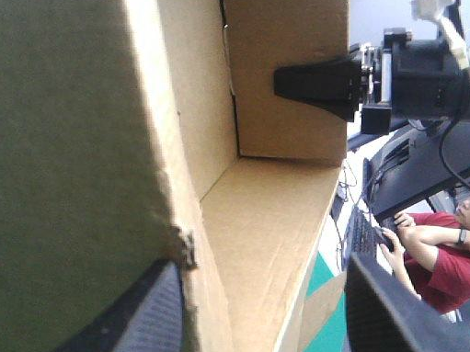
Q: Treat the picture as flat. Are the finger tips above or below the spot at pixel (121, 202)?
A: Below
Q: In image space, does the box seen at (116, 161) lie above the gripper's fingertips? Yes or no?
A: Yes
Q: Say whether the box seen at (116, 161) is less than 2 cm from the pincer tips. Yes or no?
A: No
